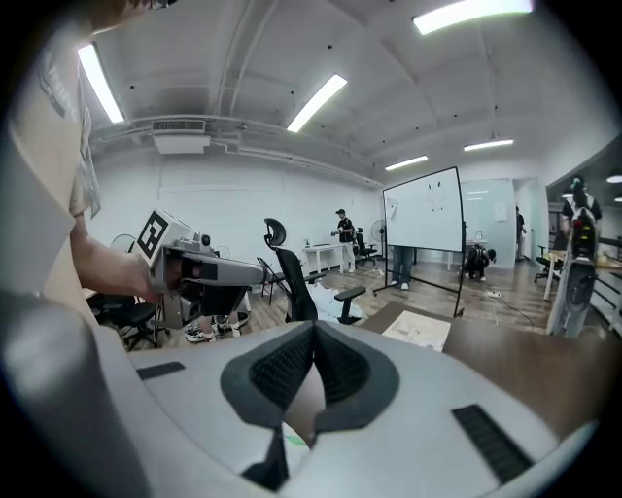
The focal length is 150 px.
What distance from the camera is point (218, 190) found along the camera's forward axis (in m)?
2.546

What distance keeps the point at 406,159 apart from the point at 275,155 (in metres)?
4.236

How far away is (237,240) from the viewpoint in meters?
2.819

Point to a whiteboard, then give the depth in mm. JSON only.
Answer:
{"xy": [423, 209], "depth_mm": 1557}

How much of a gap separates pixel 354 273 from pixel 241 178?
349.6cm

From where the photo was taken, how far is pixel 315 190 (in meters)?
3.854

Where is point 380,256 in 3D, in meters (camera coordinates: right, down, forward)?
(2.493, 0.240, 5.311)

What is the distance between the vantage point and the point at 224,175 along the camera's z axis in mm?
2597

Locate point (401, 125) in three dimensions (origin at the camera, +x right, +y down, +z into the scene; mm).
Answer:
(2230, -3185, 2767)

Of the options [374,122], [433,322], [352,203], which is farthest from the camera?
[352,203]

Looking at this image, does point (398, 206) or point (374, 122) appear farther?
point (374, 122)

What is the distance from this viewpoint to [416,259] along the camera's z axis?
418.2 centimetres

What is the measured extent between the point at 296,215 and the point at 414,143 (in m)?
4.012

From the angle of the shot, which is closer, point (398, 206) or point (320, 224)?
point (398, 206)

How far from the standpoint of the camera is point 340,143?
3.715m

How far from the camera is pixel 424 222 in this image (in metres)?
1.576

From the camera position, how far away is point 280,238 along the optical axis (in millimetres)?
859

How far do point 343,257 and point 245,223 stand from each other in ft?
8.669
